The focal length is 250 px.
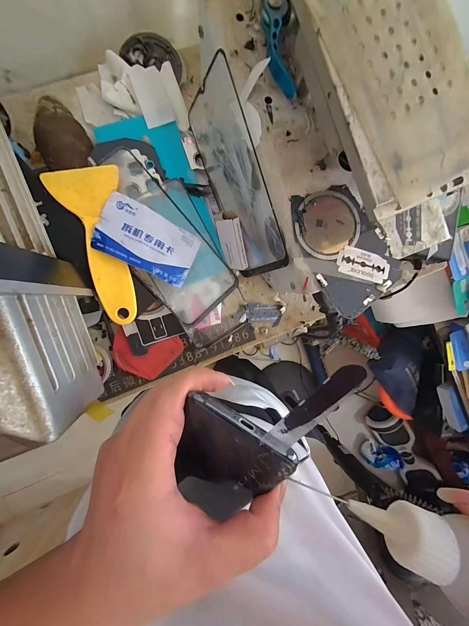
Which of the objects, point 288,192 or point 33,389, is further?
point 288,192

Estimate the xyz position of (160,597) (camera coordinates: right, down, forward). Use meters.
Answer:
(-0.037, 0.141, 0.124)

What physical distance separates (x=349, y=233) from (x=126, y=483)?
218 mm

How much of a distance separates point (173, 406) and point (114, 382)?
0.515 ft

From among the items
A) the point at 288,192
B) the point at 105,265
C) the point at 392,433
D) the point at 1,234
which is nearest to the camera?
the point at 1,234

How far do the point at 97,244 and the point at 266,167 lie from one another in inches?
5.98

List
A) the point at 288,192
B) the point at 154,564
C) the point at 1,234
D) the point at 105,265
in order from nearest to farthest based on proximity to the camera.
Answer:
the point at 154,564 → the point at 1,234 → the point at 288,192 → the point at 105,265

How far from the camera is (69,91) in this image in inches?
9.45

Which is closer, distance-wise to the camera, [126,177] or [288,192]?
[288,192]

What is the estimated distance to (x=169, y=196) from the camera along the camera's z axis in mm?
231

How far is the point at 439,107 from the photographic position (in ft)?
0.481

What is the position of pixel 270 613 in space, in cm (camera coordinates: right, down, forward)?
(2.6, 21.6, 18.1)

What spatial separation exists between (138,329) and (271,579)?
236 millimetres

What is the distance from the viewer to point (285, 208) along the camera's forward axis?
0.193 m

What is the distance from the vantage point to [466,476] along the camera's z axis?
42.94 inches

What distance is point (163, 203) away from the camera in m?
0.230

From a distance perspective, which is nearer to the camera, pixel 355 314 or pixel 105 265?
pixel 355 314

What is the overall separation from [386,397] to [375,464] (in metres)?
0.624

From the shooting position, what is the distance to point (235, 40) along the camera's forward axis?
182 millimetres

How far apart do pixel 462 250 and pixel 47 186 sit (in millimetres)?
904

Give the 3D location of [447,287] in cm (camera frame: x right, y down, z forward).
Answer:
(60.4, -7.2, 71.0)

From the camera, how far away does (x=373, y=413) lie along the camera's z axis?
1379 millimetres

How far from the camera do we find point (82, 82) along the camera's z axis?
0.787 ft
